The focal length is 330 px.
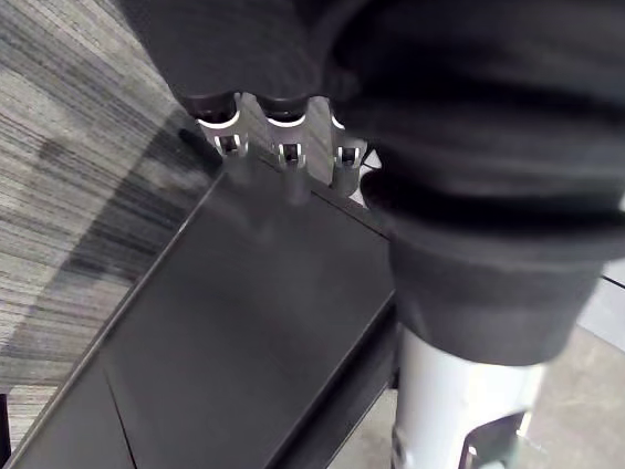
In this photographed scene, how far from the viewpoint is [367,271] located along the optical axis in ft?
0.966

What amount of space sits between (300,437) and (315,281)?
13.1 centimetres

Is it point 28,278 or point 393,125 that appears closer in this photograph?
point 393,125

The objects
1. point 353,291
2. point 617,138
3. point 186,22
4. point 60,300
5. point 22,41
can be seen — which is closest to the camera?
point 617,138

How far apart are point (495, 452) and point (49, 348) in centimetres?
89.3

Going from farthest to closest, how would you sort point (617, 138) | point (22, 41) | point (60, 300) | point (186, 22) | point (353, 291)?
point (60, 300) > point (22, 41) > point (353, 291) > point (186, 22) > point (617, 138)

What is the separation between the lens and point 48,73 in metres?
0.517

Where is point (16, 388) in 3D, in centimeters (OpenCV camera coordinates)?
(-61.1, 32.0, 73.7)

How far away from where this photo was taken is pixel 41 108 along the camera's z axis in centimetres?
53.2

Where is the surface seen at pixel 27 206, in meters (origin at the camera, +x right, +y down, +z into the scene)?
(-0.463, -0.046, 0.585)

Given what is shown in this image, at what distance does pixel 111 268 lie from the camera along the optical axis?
72.6 cm

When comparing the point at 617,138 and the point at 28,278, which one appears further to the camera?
the point at 28,278

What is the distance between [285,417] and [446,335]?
25.9 centimetres

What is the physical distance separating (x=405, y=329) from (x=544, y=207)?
4.8 centimetres

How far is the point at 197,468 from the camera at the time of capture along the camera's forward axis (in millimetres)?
330

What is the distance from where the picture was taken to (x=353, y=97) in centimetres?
7.6

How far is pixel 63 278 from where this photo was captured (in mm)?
678

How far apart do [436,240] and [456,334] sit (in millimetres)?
27

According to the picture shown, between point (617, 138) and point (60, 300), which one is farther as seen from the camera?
point (60, 300)

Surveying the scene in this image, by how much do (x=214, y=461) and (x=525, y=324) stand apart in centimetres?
34.5

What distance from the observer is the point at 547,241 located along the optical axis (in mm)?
58

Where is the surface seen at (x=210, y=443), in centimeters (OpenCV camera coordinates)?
(-9.6, 20.0, 33.1)

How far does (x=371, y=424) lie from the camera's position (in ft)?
0.835
